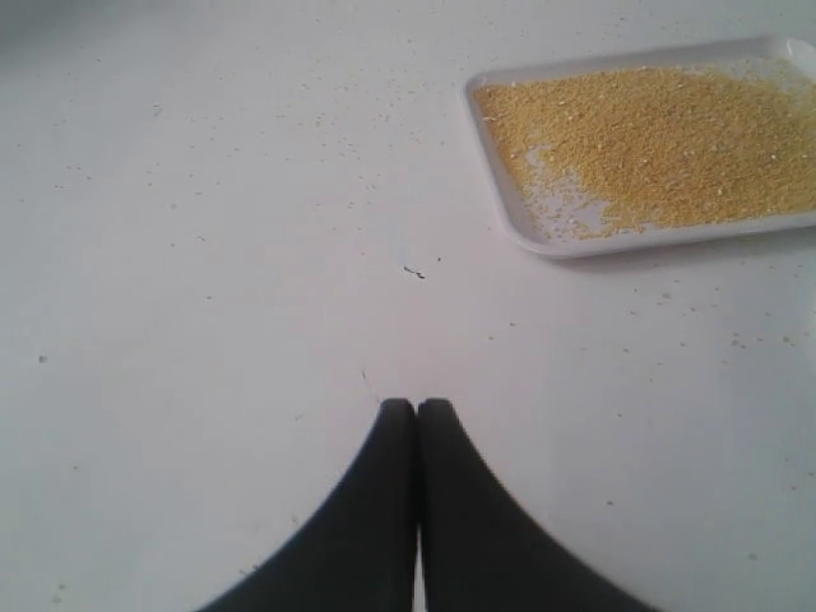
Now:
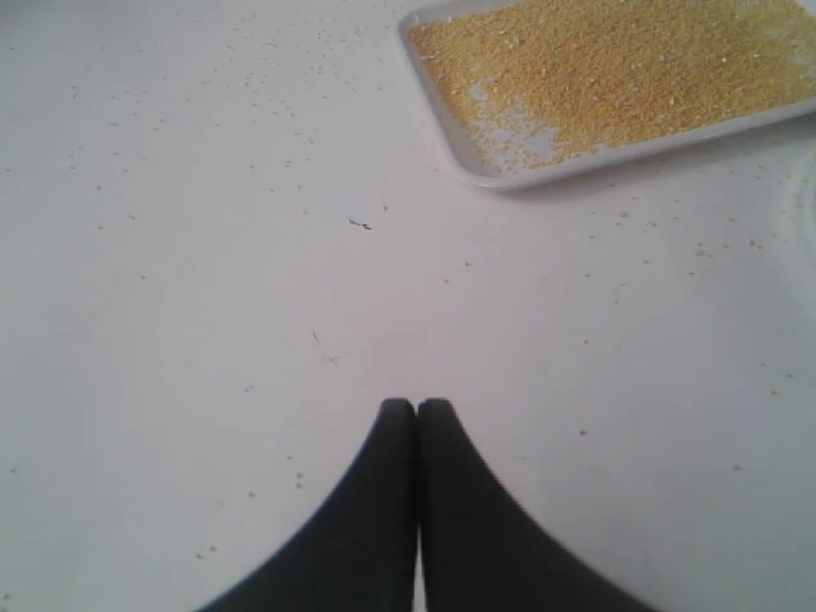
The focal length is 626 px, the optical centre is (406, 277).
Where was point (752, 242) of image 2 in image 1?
[786, 339]
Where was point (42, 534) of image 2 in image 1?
[98, 531]
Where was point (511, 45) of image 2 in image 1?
[570, 117]
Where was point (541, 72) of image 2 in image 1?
[597, 146]
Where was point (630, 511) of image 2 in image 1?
[647, 585]
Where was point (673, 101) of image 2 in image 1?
[721, 191]
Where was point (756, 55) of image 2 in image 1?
[805, 156]
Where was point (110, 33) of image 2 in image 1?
[193, 58]
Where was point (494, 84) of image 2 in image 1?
[551, 153]
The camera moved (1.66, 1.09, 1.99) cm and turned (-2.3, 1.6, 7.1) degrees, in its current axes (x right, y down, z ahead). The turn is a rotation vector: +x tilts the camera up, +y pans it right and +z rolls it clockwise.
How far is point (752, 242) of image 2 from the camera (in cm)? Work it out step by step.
Match in image 1: (786, 339)
Lens distortion: small
Without the rotation = (786, 339) rotated by (2.3, -1.6, -7.1) degrees = (765, 268)
Disparity in y = 268 − 242 = 26 px
Pixels from centre = 268 − 277 = -9 px
Depth = (focal length × move down − pixels from centre × move ahead) ÷ disparity = (626 × 1.09 − (-9) × 1.99) ÷ 26 = (682.34 − (-17.91)) ÷ 26 = 700.25 ÷ 26 = 26.9 cm
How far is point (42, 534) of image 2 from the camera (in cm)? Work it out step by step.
Match in image 1: (98, 531)
Lens distortion: small
Without the rotation = (98, 531) rotated by (2.3, -1.6, -7.1) degrees = (114, 542)
Disparity in x = 114 − 42 = 72 px
Pixels from centre = 114 − 406 = -292 px
Depth = (focal length × move right − pixels from centre × move ahead) ÷ disparity = (626 × 1.66 − (-292) × 1.99) ÷ 72 = (1039.16 − (-581.08)) ÷ 72 = 1620.24 ÷ 72 = 22.5 cm
